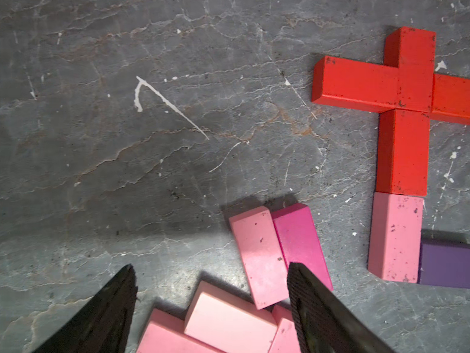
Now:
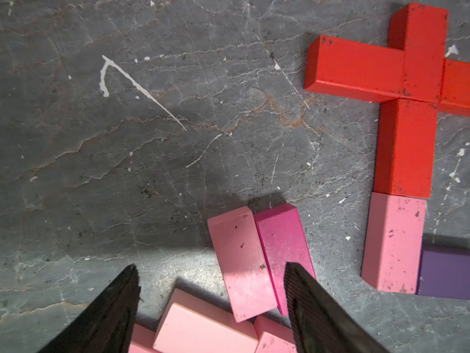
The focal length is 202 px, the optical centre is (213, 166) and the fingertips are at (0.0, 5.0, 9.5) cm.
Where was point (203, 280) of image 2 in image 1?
[226, 273]
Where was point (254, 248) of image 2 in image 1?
[272, 243]
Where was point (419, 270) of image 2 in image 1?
[420, 261]
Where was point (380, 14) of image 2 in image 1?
[376, 35]
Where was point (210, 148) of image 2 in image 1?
[230, 155]
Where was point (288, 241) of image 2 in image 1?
[302, 236]
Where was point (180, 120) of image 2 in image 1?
[204, 131]
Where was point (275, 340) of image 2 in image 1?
[292, 325]
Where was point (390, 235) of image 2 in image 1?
[392, 230]
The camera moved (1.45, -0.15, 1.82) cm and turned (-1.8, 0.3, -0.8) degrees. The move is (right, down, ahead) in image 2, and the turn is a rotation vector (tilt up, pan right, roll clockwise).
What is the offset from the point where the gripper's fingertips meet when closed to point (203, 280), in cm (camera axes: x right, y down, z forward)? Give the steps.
Same point in image 1: (226, 273)
Lens distortion: small
Without the rotation = (226, 273) rotated by (1.8, -0.3, 0.8) degrees = (223, 265)
Shift in x = 223 - 203 = 20 px
Pixels from centre = 223 - 213 = 10 px
Depth = (focal length * move right - pixels from centre * move ahead) / shift = (202 * 1.45 - 10 * 1.82) / 20 = (292.9 - 18.2) / 20 = 274.7 / 20 = 13.7 cm
Right of the camera: about -0.6 cm
Down from the camera: about 7.2 cm
From the fingertips = (right, down, depth) - fingertips = (-0.6, 7.2, 13.7) - (0.0, 5.0, 9.5) = (-0.6, 2.2, 4.2) cm
Is that point where the fingertips would close? no
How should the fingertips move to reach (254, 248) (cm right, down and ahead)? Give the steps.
Same point in image 1: (272, 243)
Lens distortion: small
Without the rotation = (272, 243) rotated by (1.8, -0.3, 0.8) degrees = (269, 237)
Shift in x = 269 - 254 = 15 px
Pixels from centre = 269 - 213 = 56 px
Depth = (focal length * move right - pixels from centre * move ahead) / shift = (202 * 1.45 - 56 * 1.82) / 15 = (292.9 - 101.92) / 15 = 190.98 / 15 = 12.7 cm
Right of the camera: about 2.6 cm
Down from the camera: about 4.9 cm
From the fingertips = (right, down, depth) - fingertips = (2.6, 4.9, 12.7) - (0.0, 5.0, 9.5) = (2.6, -0.1, 3.2) cm
Is that point where the fingertips would close? no
